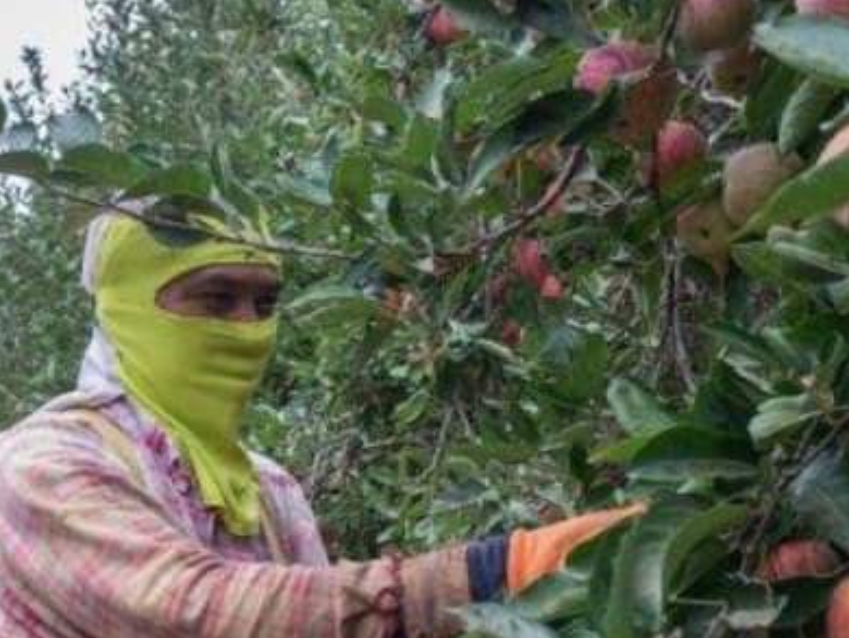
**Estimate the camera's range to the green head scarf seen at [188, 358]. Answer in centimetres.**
271.9 centimetres.

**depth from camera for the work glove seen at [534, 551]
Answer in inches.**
83.4 inches.

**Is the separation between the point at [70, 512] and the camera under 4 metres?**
Yes.

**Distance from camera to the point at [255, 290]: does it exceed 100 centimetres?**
Yes.

